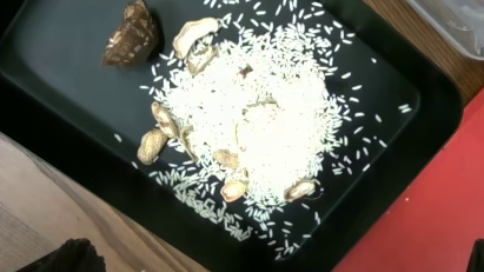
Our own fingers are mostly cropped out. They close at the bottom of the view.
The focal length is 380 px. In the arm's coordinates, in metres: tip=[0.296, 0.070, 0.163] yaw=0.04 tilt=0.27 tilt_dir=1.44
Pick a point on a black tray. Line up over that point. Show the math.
Black tray: pixel (30, 18)
Where the gripper would land: (272, 128)
Gap right in the picture ≈ -0.156 m
Gap up in the picture ≈ 0.071 m
Picture right, in the arm's axes = (cos(yaw), sin(yaw)) = (cos(0.04), sin(0.04)) = (0.999, 0.040)
Picture up, in the arm's axes = (-sin(yaw), cos(yaw)) = (-0.040, 0.999)
Move = gap right × picture right + gap up × picture up = -0.156 × (0.999, 0.040) + 0.071 × (-0.040, 0.999) = (-0.159, 0.065) m
Target = tip + move = (0.296, 0.070) + (-0.159, 0.065) = (0.137, 0.135) m
Distance to move = √((-0.159)² + 0.065²) = 0.172 m
Lined up before the move (within 0.02 m)? 0.172 ≥ 0.02, so no
